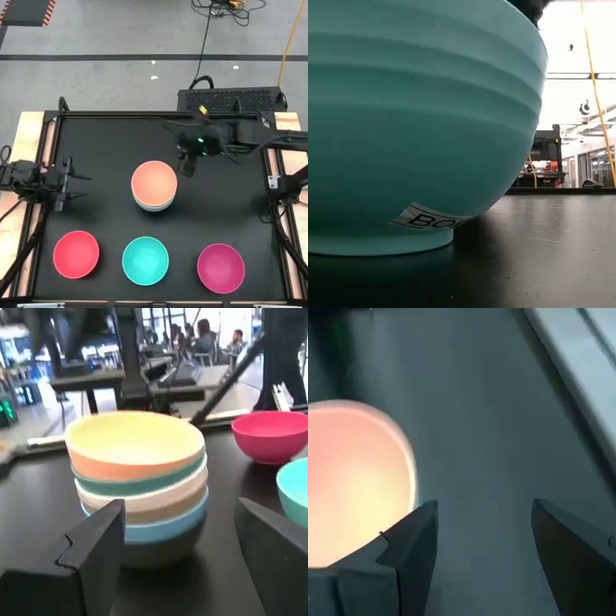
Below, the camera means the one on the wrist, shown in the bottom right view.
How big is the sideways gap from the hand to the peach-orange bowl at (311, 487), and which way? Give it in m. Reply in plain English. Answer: Measured left/right from the fingertips, the peach-orange bowl at (311, 487) sits 0.156 m left.
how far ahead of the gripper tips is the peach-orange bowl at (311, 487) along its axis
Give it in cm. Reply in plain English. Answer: The forward offset of the peach-orange bowl at (311, 487) from the gripper's fingertips along the approach axis is 15.0 cm.
